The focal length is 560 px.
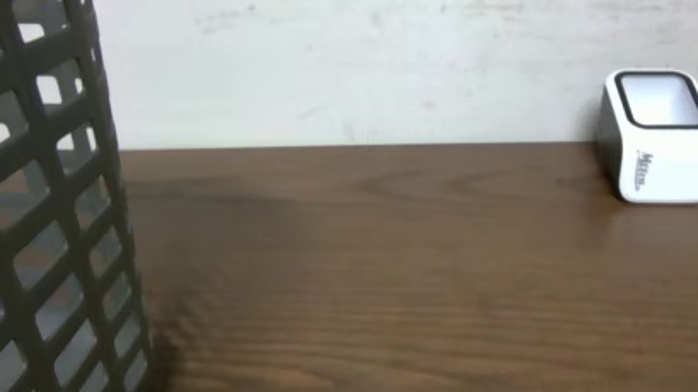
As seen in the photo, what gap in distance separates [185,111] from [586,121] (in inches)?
16.69

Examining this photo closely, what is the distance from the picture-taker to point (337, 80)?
0.579 meters

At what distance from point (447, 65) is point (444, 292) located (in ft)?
0.899

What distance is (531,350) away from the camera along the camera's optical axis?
1.048 ft

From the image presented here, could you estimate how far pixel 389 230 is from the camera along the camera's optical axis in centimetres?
44.9

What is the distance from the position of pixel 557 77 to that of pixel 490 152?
0.101 meters

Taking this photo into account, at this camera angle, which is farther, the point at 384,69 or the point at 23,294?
the point at 384,69

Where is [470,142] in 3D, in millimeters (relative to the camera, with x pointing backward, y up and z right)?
(-599, 58, 132)

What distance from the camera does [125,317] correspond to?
0.246 metres

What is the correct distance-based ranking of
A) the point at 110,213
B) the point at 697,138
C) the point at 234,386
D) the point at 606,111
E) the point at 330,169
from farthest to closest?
the point at 330,169
the point at 606,111
the point at 697,138
the point at 234,386
the point at 110,213

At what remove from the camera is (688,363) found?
0.978 feet

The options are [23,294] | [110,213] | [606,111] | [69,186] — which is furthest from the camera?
[606,111]

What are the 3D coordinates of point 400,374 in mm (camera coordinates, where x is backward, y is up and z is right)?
(-311, -103, 30)

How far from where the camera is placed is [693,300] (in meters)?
0.347

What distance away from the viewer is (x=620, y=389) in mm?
286

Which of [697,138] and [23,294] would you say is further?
[697,138]

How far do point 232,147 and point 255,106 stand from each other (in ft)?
0.173

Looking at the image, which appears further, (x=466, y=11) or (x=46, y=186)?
(x=466, y=11)

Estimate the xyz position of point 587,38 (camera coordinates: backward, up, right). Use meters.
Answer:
(-0.537, 0.156, 0.236)

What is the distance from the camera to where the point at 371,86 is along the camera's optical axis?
1.900 ft

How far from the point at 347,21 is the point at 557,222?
278mm

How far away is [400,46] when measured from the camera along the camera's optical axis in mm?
558

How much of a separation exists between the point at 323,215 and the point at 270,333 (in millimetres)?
149
